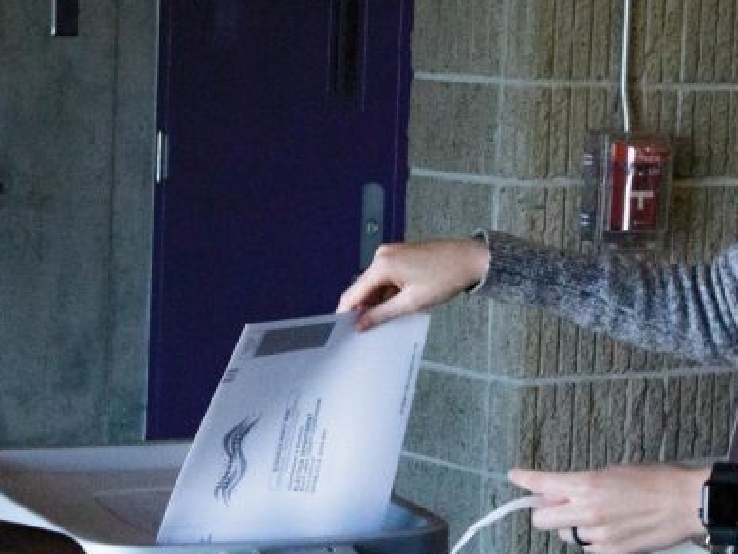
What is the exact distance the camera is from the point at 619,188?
12.4ft

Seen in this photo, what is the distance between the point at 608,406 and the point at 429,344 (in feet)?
1.24

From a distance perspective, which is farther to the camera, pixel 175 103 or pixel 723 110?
pixel 175 103

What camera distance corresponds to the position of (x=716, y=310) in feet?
6.00

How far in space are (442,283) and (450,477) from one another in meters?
2.23

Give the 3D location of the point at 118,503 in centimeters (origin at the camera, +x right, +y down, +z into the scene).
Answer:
(-20, 18, 159)

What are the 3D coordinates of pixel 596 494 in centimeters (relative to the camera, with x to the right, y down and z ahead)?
(16, 15, 139)

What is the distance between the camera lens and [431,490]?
3996 millimetres

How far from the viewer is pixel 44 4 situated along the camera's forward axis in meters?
4.74

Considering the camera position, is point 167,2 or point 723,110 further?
point 167,2

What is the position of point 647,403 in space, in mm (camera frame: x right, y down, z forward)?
(564, 256, 3967)

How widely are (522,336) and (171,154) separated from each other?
4.34ft

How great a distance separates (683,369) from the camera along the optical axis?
157 inches

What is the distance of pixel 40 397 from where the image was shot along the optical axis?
4.83 metres

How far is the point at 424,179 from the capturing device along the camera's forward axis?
157 inches

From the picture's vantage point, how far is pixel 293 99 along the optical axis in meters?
4.33

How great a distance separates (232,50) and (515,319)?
1116 mm

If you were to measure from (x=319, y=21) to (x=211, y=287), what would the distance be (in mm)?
755

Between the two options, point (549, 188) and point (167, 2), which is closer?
point (549, 188)

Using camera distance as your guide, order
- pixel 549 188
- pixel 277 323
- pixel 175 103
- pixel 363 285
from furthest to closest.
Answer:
pixel 175 103 → pixel 549 188 → pixel 363 285 → pixel 277 323

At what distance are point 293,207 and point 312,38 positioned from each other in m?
0.37

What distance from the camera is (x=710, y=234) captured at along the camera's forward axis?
399 cm

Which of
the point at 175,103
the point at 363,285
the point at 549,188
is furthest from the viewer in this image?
the point at 175,103
